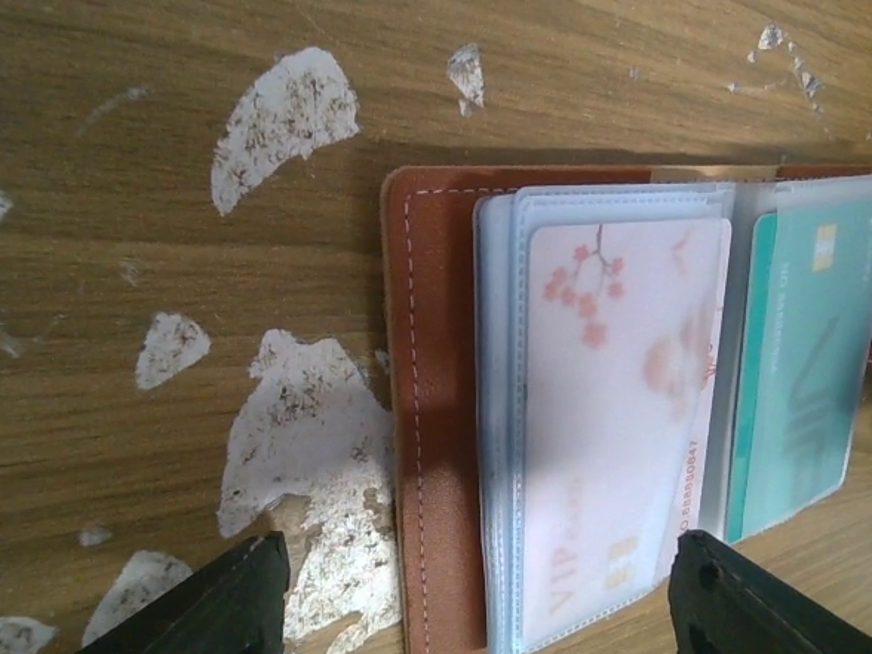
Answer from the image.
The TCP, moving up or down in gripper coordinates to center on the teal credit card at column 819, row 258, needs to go 3.4 centimetres up.
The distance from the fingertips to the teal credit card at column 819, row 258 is 11.3 centimetres.
